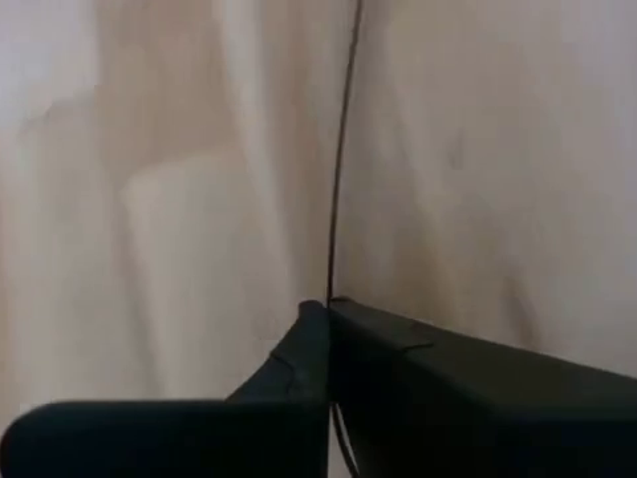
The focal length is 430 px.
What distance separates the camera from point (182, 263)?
0.128m

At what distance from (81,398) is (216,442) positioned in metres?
0.130

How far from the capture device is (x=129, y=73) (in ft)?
0.449

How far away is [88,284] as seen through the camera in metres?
0.138

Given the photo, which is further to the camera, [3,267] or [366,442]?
[3,267]

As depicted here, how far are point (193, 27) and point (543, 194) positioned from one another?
4.33 inches

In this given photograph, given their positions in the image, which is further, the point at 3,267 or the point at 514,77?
the point at 3,267

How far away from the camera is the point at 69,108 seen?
14.4 cm

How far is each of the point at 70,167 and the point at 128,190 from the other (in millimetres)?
27

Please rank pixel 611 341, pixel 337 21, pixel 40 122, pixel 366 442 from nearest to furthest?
pixel 366 442 → pixel 611 341 → pixel 337 21 → pixel 40 122

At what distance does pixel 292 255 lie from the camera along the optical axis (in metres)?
0.118

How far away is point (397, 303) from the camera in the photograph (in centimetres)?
11.0

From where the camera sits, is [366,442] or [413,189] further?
[413,189]

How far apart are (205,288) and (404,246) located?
2.31 inches

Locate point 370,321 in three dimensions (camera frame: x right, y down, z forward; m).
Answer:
(0.010, 0.016, 0.081)

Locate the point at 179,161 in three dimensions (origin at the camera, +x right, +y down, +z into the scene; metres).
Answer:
(-0.043, -0.024, 0.130)

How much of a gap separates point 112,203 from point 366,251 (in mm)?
85

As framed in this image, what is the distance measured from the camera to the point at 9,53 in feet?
0.502

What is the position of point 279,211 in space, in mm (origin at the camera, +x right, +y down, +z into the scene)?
(-11, -8, 120)

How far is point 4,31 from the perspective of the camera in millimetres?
154

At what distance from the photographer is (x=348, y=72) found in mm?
116

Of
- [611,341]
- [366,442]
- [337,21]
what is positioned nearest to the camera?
[366,442]
